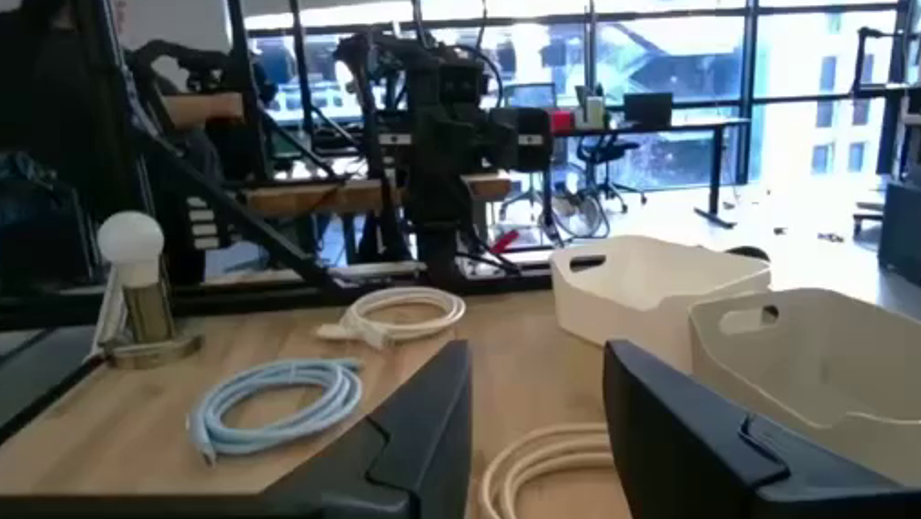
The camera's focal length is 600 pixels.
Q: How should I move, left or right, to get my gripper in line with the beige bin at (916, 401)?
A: Should be right.
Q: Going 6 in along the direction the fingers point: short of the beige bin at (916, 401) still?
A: Yes
